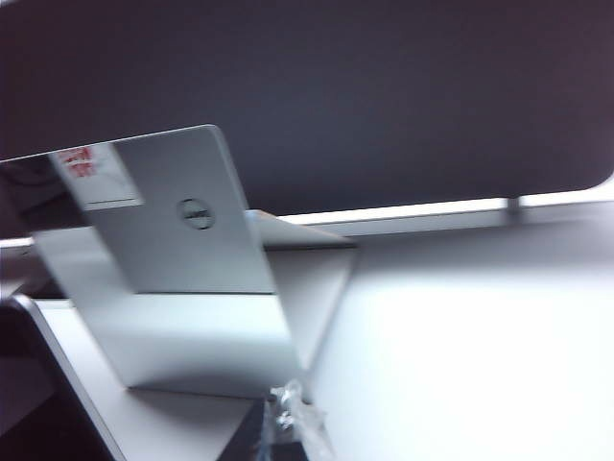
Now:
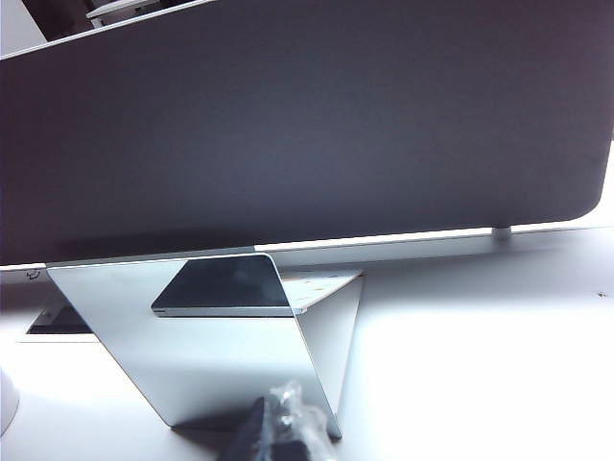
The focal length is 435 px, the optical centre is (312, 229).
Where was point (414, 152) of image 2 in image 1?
[415, 101]
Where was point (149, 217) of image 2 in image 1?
hidden
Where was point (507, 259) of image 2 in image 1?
[519, 231]
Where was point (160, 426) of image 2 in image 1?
[117, 386]
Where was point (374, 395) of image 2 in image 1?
[357, 359]
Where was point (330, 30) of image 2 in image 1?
out of view
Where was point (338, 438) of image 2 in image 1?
[309, 401]
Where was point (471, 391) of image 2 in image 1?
[469, 355]
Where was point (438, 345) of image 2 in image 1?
[435, 311]
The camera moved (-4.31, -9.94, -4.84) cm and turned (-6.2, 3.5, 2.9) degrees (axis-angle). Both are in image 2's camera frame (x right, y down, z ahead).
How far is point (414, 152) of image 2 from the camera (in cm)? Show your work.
Match in image 1: (415, 101)
Lens distortion: small
With the camera's turn undone = (415, 101) rotated by (6.2, -3.5, -2.9) degrees = (383, 45)
Shift in y = 45 - 152 = -107 px
Pixels from centre = 45 - 229 = -184 px
Depth = (focal length · move down - pixels from centre · move ahead) / shift = (435 · (-9.94) - (-184) · (-4.84)) / (-107) = (-4323.9 - 890.56) / (-107) = -5214.46 / (-107) = 48.7 cm
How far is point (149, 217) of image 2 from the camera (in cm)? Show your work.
Match in image 1: hidden, so can't triangulate
Estimated depth ≈ 62.2 cm
